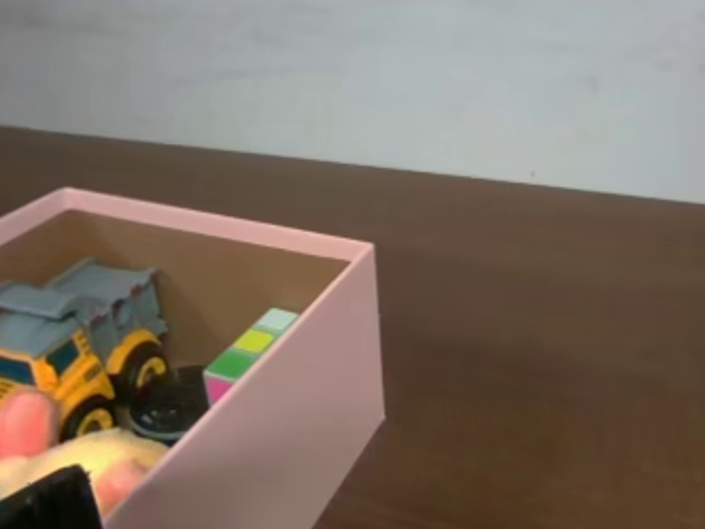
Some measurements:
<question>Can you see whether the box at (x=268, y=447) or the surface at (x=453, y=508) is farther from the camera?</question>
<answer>the surface at (x=453, y=508)</answer>
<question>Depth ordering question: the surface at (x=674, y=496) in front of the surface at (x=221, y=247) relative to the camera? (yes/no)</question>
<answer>yes</answer>
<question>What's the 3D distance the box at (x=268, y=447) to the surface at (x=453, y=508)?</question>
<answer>~102 mm</answer>
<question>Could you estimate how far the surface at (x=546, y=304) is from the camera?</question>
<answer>~444 mm</answer>
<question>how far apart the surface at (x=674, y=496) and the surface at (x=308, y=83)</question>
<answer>~490 mm</answer>
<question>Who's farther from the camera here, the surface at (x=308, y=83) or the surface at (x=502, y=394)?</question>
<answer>the surface at (x=308, y=83)</answer>
